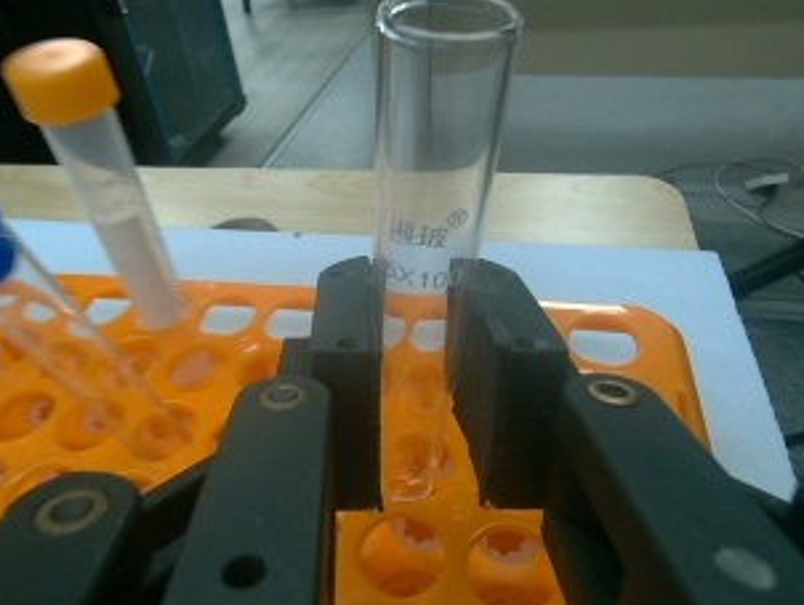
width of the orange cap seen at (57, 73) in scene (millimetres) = 21
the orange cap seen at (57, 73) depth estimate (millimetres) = 124
